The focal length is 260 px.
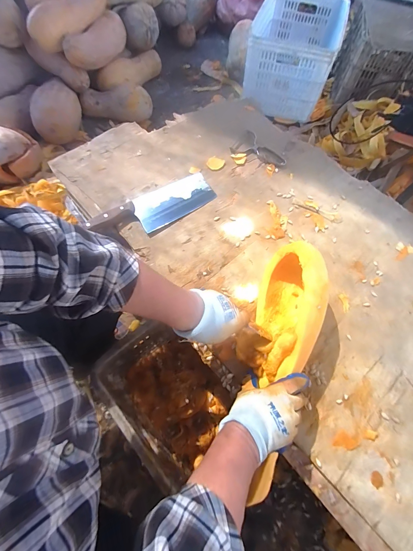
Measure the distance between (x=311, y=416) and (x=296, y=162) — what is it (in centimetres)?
62.8

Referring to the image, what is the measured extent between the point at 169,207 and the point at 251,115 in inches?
16.01

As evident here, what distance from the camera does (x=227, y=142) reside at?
72.8cm

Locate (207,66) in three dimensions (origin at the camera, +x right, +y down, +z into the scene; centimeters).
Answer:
(0.4, -117.0, 147.2)

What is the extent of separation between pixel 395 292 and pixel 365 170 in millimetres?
783

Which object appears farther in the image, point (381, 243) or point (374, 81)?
point (374, 81)

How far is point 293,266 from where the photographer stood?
1.651ft

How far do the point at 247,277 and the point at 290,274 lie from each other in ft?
0.30

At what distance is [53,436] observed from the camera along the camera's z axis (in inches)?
9.12

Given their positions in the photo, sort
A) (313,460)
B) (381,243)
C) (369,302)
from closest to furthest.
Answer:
1. (313,460)
2. (369,302)
3. (381,243)

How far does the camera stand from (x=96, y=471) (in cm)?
27.6

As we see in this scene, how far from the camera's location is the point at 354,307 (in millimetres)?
560

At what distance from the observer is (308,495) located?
678mm

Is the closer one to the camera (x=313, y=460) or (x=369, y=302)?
(x=313, y=460)

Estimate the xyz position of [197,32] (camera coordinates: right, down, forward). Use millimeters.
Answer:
(-54, -1523, 1652)

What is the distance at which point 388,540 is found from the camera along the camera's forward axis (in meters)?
0.42

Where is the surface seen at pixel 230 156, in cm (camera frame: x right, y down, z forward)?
(6.6, -32.1, 70.9)

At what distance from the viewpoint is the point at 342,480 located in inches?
17.38

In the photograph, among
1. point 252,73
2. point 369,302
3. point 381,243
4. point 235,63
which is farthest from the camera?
point 235,63

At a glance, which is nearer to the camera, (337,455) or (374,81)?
(337,455)

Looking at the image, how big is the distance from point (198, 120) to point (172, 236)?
1.306ft

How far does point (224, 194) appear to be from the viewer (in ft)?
2.17

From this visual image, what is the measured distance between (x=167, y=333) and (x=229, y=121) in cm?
63.2
